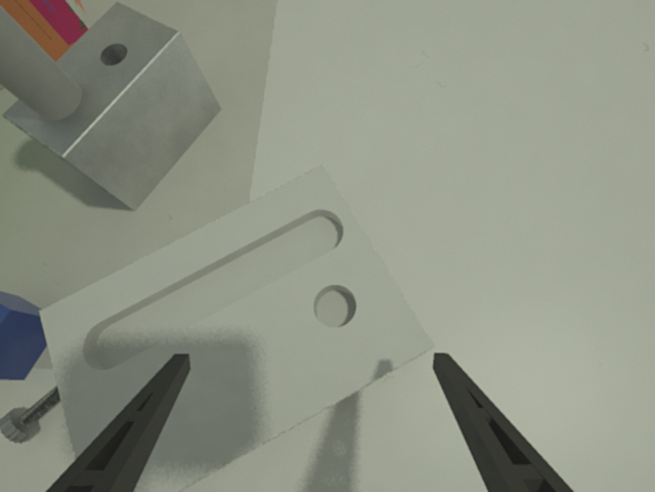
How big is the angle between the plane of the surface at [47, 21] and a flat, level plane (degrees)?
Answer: 90
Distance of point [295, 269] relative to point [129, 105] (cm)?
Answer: 10.1
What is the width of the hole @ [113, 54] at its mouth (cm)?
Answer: 1.2
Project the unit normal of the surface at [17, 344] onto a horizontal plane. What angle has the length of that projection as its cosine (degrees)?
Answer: 0
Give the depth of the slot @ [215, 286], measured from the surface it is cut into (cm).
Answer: 0.7
